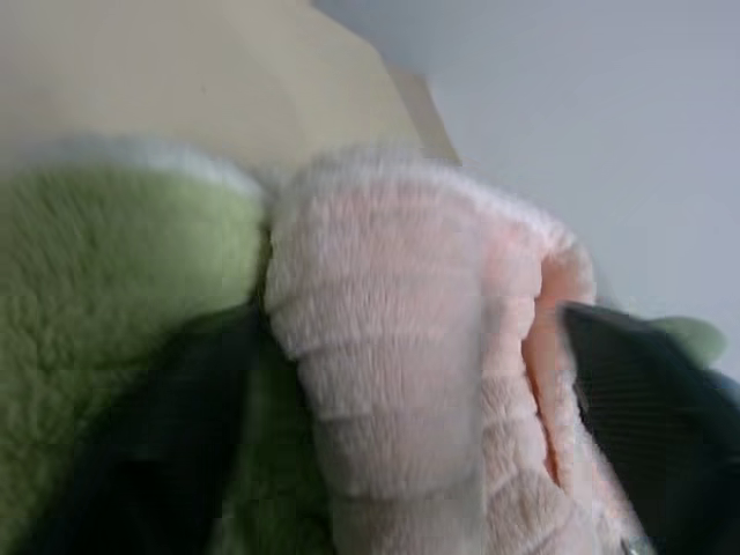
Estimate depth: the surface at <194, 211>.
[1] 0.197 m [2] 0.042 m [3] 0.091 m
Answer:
[3]
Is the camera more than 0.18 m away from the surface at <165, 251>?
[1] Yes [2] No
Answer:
[2]
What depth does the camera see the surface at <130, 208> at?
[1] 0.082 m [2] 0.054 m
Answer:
[1]
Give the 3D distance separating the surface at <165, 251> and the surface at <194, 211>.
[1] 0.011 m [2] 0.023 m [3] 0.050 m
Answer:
[1]
